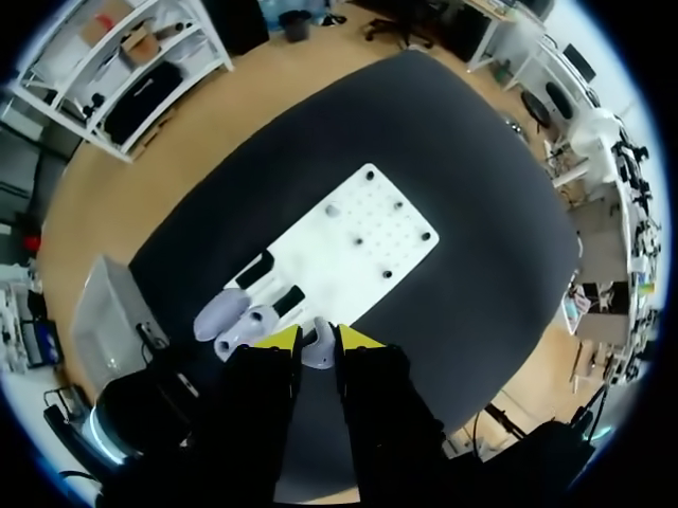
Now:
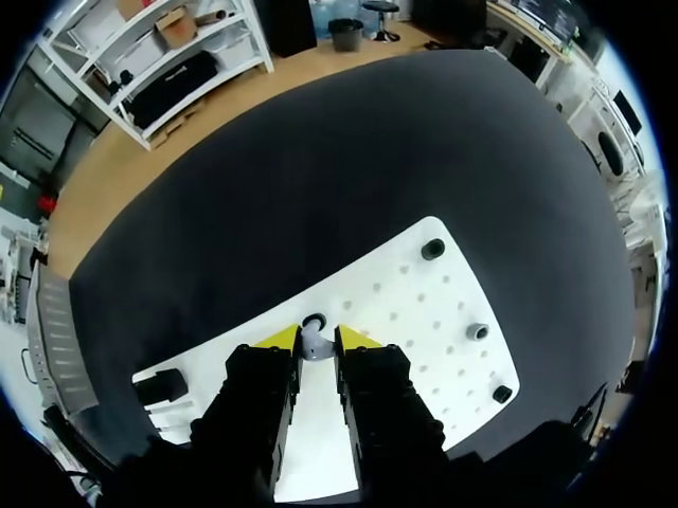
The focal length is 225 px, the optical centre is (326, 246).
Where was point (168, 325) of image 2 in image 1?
[251, 240]
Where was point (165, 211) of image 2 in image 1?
[233, 184]
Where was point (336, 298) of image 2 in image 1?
[335, 200]
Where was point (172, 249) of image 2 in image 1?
[245, 201]
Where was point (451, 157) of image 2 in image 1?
[376, 135]
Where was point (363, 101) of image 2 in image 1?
[330, 113]
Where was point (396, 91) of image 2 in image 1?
[346, 104]
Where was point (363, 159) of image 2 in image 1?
[335, 144]
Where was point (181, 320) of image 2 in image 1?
[259, 233]
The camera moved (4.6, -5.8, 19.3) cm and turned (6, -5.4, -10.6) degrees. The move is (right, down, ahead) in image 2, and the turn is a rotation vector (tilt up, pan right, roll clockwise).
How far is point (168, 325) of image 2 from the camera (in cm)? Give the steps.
In image 1: (251, 240)
Lens distortion: too large to triangulate
Estimated depth ≈ 14.1 cm
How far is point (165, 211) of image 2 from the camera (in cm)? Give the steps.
In image 1: (233, 184)
Lens distortion: too large to triangulate
Estimated depth ≈ 16.7 cm
